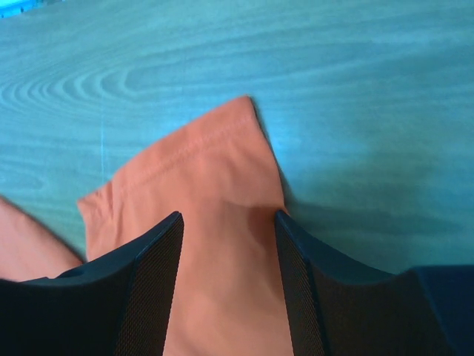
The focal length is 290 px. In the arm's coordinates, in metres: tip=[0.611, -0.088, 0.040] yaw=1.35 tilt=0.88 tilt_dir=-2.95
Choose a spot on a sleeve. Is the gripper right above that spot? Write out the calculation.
Sleeve: at (215, 222)
Going straight down, the gripper lands at: (241, 212)
Error right in the picture ≈ -0.017 m
Error up in the picture ≈ -0.007 m
Picture right, in the arm's axes = (cos(yaw), sin(yaw)) = (cos(1.35), sin(1.35)) = (0.219, 0.976)
Picture up, in the arm's axes = (-sin(yaw), cos(yaw)) = (-0.976, 0.219)
Move = error right · picture right + error up · picture up = -0.017 · (0.219, 0.976) + (-0.007) · (-0.976, 0.219) = (0.003, -0.018) m
Goal = tip + move = (0.611, -0.088) + (0.003, -0.018) = (0.614, -0.106) m
Distance to move = √(0.003² + (-0.018)²) = 0.018 m
Lined up (within 0.02 m)? 0.018 < 0.02, so yes
